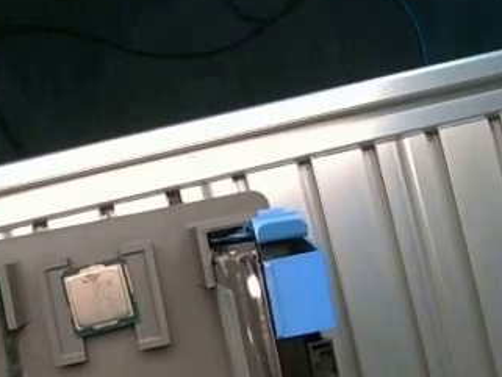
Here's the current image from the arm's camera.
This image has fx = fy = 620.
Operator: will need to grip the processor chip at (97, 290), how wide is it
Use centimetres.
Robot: 3.4 cm
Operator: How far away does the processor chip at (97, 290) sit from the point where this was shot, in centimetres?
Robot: 34.0 cm
